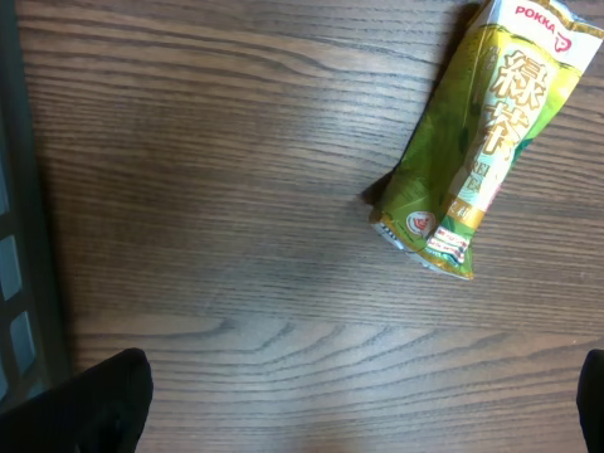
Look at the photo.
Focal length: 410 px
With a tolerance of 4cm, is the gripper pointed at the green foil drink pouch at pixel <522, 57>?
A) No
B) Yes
A

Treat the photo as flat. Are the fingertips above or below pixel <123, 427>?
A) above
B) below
A

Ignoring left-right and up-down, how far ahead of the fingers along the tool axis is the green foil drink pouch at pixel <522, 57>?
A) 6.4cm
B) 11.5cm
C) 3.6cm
B

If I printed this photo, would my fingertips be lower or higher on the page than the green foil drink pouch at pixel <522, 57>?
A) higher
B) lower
B

